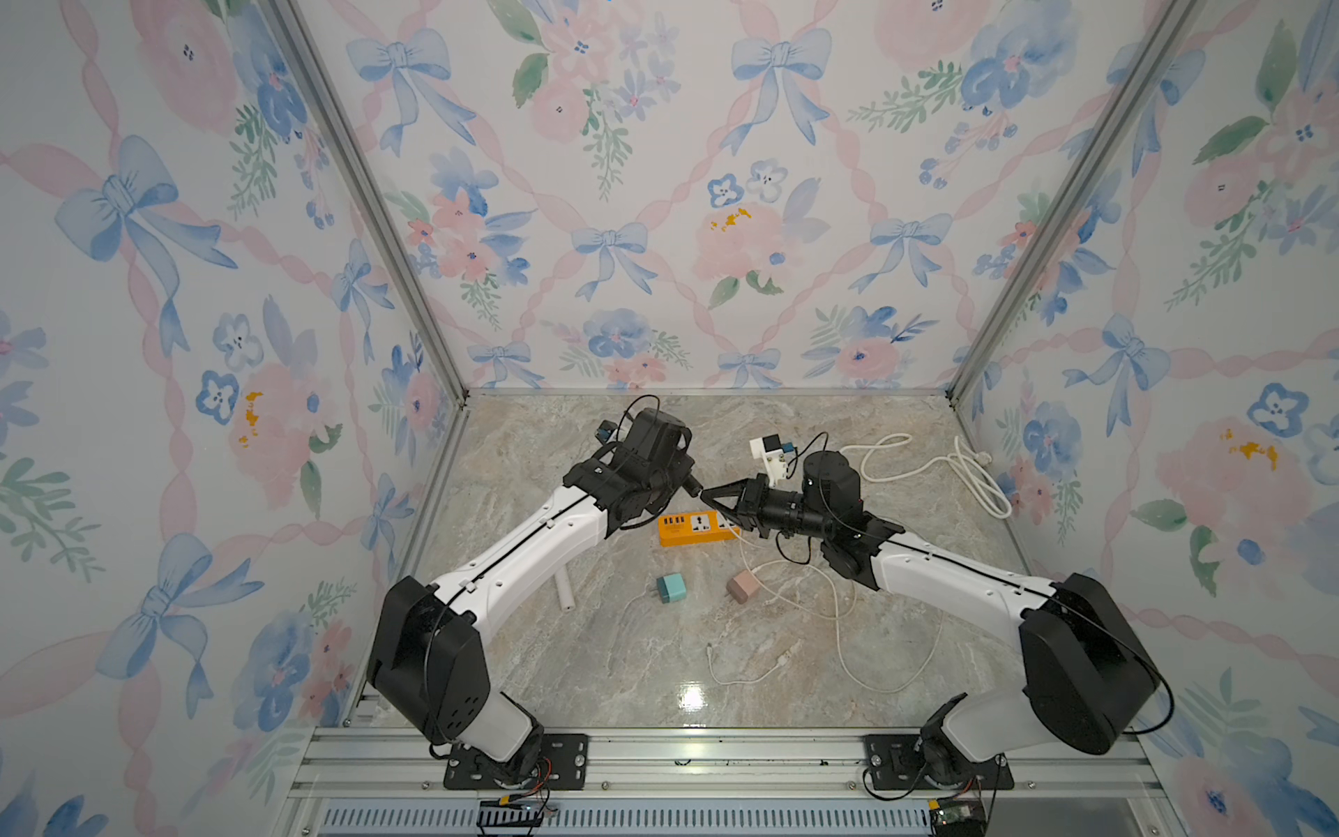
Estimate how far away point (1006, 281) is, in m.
1.03
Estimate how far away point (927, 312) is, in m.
1.10
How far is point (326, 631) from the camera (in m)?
0.81
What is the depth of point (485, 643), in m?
0.45
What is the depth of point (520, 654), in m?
0.86
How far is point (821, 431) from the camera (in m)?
1.17
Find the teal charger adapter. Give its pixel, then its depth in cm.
(671, 587), 90.4 cm
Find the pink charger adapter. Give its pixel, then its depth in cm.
(740, 588), 90.6 cm
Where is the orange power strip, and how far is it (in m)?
(700, 528), 0.973 m
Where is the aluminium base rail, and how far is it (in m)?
(823, 766), 0.767 m
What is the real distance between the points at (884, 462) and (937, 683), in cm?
44.5
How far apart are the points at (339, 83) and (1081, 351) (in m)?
1.26
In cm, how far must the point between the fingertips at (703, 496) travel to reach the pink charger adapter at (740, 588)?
21.8
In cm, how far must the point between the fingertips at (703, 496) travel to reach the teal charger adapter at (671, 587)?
20.8
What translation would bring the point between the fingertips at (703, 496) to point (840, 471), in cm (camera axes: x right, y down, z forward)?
16.3, -4.6, -14.5
